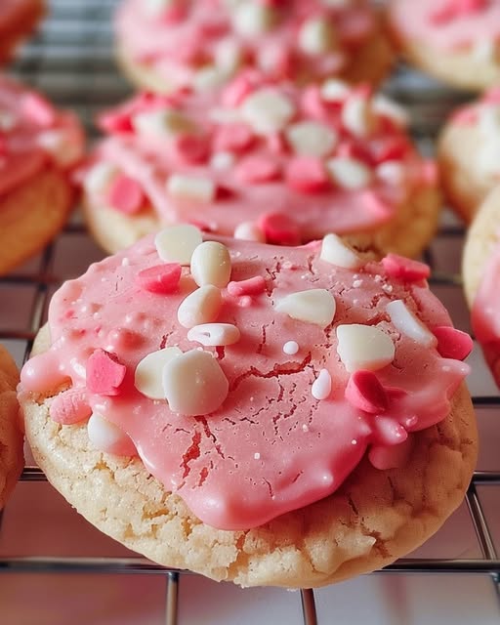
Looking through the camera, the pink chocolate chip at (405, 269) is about 0.226m away.
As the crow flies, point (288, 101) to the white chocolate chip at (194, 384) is 0.106m.
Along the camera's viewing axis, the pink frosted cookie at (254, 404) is 0.199m out.
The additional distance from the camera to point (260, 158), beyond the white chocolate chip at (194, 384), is 0.072m.
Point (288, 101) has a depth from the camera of 0.284m.
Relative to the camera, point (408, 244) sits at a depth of 0.268m.
